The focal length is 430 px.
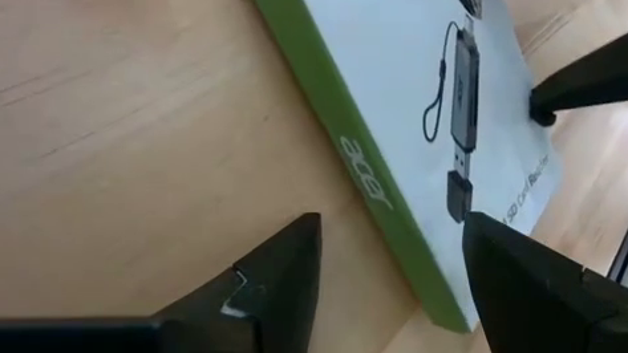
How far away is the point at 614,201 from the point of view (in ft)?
0.79

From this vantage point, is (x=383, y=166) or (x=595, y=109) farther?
(x=595, y=109)

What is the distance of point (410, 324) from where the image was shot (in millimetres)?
139

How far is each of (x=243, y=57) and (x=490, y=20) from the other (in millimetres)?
90

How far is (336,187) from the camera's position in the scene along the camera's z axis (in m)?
0.12

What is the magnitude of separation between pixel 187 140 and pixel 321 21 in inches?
1.60

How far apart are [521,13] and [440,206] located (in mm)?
116

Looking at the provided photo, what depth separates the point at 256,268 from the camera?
0.252 ft

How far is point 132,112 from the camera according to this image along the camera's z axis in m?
0.09

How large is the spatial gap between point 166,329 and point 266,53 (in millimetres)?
82

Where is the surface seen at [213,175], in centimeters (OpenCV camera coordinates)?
(-2.3, 0.0, 10.2)

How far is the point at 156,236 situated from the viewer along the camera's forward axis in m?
0.10

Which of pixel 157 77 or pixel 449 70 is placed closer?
pixel 157 77

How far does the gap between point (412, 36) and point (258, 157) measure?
0.05 metres

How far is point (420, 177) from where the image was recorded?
11.7 centimetres

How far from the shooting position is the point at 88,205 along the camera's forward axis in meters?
0.09

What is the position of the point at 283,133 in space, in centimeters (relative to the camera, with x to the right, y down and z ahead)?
(-0.8, -1.1, 11.3)

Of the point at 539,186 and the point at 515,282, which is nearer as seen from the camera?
the point at 515,282

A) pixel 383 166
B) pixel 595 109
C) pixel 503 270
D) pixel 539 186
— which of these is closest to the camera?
pixel 503 270

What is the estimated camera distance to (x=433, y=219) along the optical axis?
0.12m

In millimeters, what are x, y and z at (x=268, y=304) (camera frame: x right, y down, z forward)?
(-7, 20, 68)

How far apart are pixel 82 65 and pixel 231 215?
0.143 feet

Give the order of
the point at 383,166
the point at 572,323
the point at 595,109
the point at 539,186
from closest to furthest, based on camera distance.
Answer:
the point at 572,323 → the point at 383,166 → the point at 539,186 → the point at 595,109
